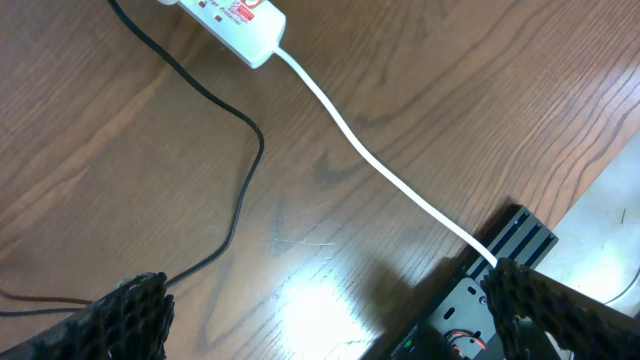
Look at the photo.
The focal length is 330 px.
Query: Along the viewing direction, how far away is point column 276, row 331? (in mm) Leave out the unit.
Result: 367
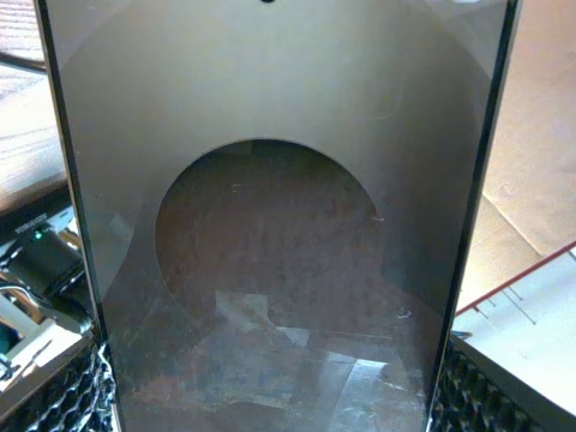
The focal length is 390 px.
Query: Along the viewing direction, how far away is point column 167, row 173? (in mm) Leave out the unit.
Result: 78
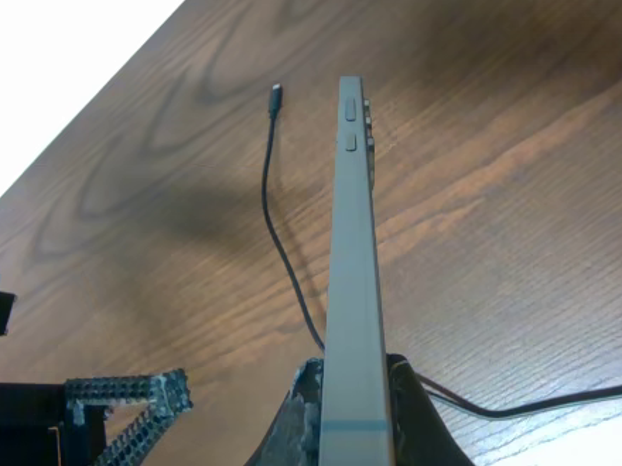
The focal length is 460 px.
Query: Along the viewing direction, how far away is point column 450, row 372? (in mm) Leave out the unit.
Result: 345
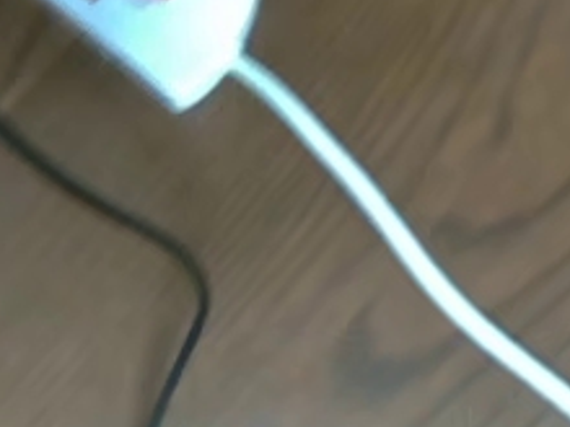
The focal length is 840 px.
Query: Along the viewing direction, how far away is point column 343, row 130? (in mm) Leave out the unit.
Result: 391
